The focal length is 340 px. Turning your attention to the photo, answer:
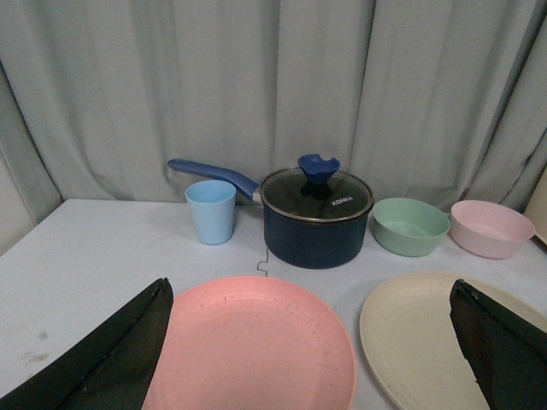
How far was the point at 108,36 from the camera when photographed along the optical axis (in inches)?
18.30

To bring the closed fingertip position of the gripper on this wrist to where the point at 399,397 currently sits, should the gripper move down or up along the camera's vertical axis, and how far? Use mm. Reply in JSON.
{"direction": "down", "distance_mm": 155}

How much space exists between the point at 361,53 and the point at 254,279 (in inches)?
13.64

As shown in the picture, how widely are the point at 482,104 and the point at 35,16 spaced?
25.56 inches

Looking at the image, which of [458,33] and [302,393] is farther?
[458,33]

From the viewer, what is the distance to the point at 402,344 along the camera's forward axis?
1.251ft

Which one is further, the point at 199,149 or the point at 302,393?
the point at 199,149

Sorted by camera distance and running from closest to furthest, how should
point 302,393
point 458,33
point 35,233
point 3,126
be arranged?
point 302,393 < point 458,33 < point 3,126 < point 35,233

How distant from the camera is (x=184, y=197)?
0.639 meters

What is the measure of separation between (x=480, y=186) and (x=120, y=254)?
615mm

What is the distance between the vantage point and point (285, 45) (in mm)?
465

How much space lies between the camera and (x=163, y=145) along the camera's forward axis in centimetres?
57.3

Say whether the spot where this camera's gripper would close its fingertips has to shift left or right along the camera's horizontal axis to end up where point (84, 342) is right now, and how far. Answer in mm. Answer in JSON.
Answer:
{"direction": "left", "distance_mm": 49}

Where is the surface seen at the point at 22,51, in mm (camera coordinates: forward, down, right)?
(480, -225, -356)

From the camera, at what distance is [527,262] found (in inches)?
20.75

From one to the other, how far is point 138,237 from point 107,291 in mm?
120

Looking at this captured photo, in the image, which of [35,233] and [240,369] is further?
[35,233]

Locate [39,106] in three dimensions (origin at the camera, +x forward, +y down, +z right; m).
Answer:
(0.527, -0.162, -0.364)

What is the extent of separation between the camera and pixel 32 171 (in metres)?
0.567

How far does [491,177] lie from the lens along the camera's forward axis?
584mm

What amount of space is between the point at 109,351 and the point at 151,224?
0.546 m

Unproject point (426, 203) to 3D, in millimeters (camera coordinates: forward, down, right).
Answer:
(576, -11, 259)

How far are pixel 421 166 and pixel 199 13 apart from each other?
0.421 metres

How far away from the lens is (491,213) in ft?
1.946

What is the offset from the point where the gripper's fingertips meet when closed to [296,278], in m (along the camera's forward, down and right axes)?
(0.385, 0.075, 0.023)

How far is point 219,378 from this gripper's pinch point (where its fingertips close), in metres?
0.294

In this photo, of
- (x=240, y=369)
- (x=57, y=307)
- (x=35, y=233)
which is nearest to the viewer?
(x=240, y=369)
